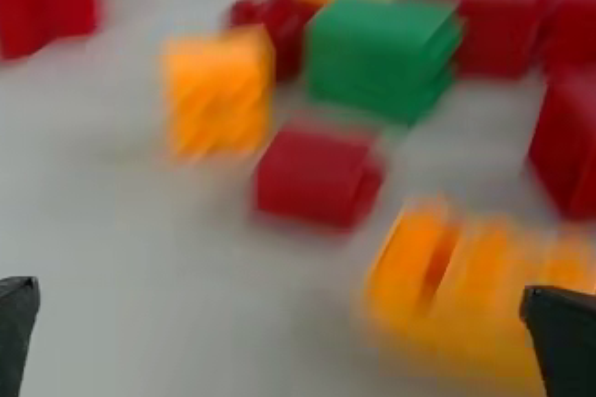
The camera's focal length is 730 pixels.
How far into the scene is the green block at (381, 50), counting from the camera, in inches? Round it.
9 inches
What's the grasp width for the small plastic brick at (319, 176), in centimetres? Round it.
3 centimetres
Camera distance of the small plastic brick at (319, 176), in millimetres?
194 millimetres
